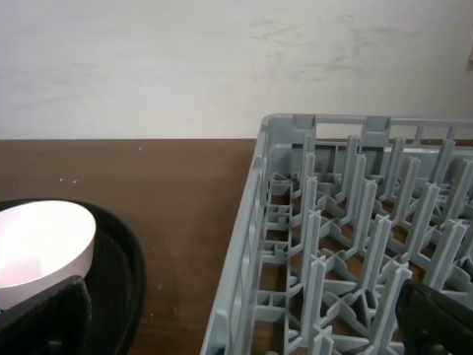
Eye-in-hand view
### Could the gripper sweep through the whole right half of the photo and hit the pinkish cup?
no

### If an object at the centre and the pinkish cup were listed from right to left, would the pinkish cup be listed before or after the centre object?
after

